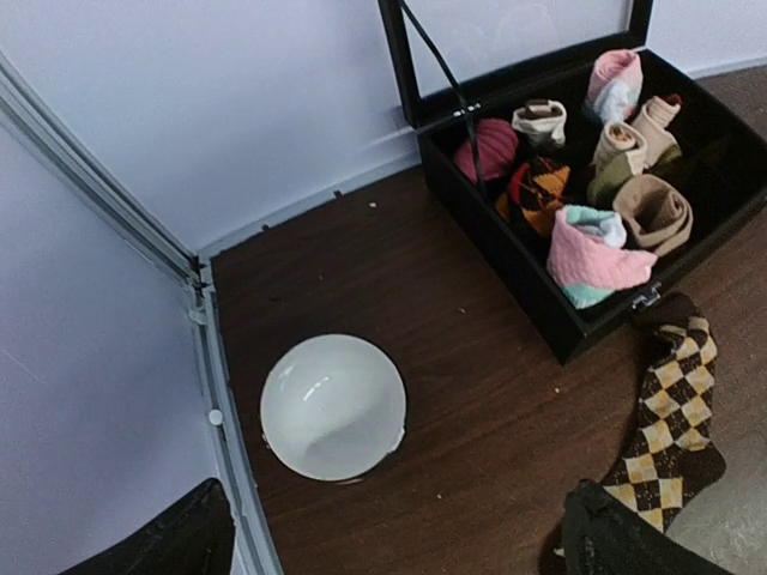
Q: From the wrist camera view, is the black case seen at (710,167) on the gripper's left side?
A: no
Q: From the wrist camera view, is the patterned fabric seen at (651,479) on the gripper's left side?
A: no
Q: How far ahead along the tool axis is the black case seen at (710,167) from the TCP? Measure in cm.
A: 28.8 centimetres
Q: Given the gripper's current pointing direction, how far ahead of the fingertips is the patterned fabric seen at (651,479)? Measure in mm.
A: 113 millimetres
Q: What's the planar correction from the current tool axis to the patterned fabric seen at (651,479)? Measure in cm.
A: 20.3 centimetres right, 15.0 centimetres down
